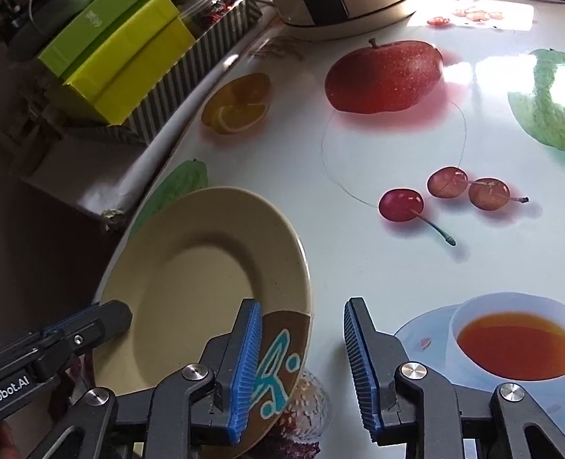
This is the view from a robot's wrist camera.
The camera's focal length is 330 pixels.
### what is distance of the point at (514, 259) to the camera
Approximately 0.108 meters.

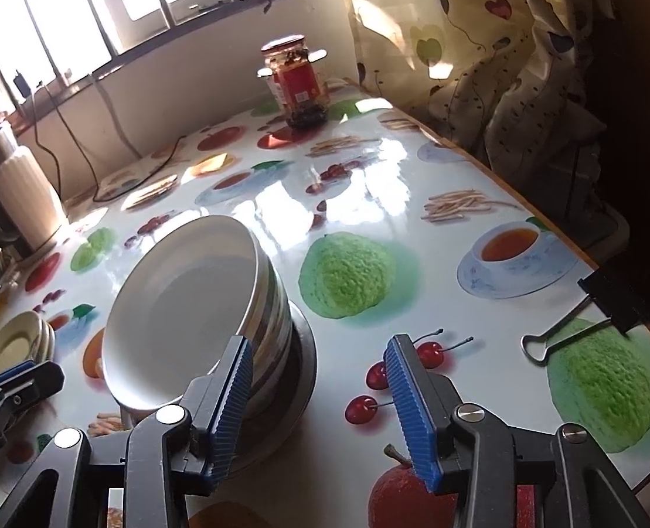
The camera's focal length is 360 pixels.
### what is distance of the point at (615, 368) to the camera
Approximately 0.151 meters.

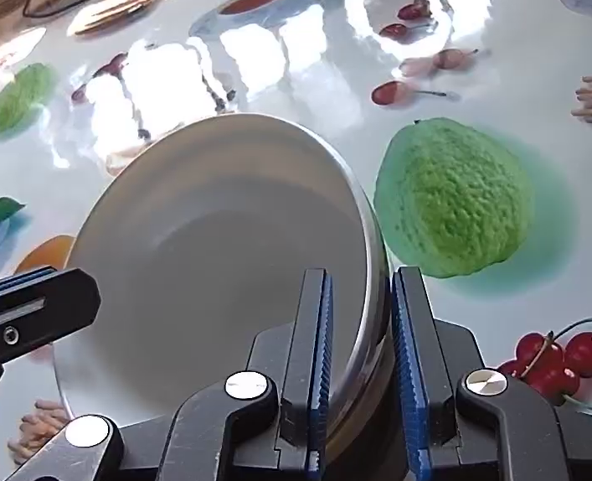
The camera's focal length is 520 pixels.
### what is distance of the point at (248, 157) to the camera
Approximately 0.155 meters.

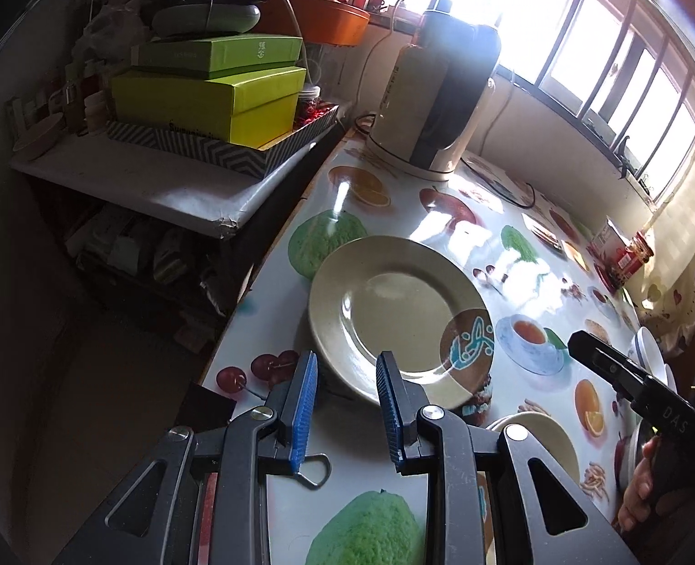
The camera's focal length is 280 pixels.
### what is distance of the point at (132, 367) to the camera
Approximately 0.622 meters.

